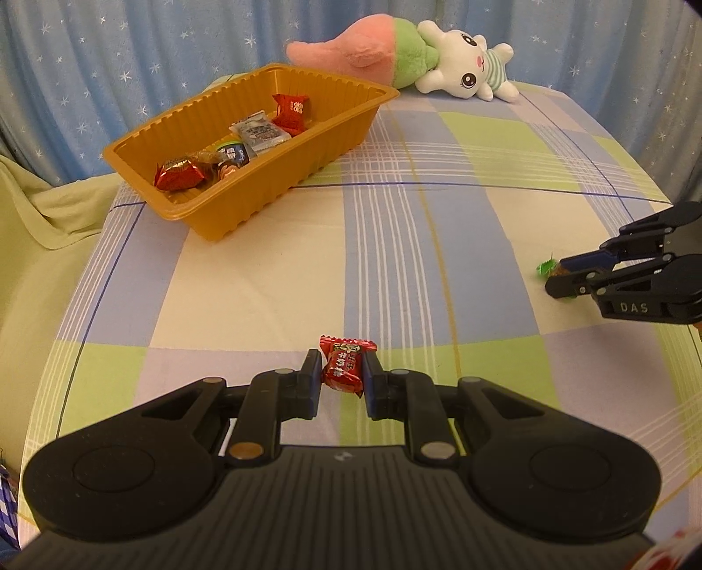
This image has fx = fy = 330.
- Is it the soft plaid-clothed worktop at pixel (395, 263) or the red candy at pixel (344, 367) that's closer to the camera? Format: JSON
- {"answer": "red candy"}
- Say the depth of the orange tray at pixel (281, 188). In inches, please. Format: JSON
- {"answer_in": 11.3}
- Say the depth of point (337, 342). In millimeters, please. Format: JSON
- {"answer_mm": 163}
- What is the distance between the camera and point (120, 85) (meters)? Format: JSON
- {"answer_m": 0.567}
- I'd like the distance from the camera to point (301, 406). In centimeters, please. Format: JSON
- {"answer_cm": 9.6}
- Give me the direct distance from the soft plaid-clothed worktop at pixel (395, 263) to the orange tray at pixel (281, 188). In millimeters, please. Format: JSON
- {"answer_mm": 124}
